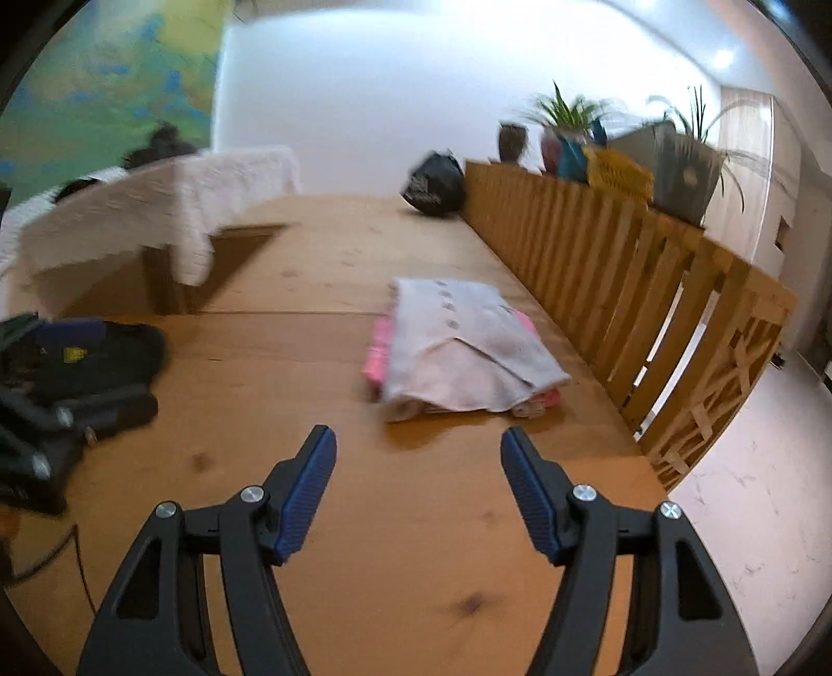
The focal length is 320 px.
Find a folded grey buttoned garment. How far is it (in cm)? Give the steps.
Position in the image: (465, 345)
Endpoints: (368, 350), (544, 345)
Apparent span = √((544 - 368)² + (350 - 345)²) = 176 px
Real span ≈ 25.5 cm
Depth = focal length · real span / apparent span = 320 · 25.5 / 176 = 46.4 cm
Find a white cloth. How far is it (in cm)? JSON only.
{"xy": [156, 219], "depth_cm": 39.4}
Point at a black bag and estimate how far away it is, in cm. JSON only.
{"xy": [433, 187], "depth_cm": 119.6}
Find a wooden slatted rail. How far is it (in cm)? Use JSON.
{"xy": [623, 271], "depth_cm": 40.4}
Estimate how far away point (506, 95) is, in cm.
133.5
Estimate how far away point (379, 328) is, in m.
0.490
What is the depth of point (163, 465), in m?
0.256
